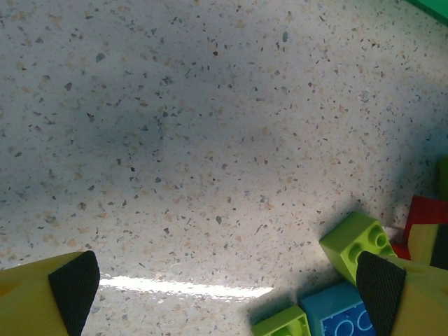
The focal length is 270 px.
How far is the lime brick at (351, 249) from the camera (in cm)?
16.1
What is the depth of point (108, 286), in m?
0.132
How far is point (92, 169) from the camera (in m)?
0.124
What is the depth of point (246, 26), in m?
0.140
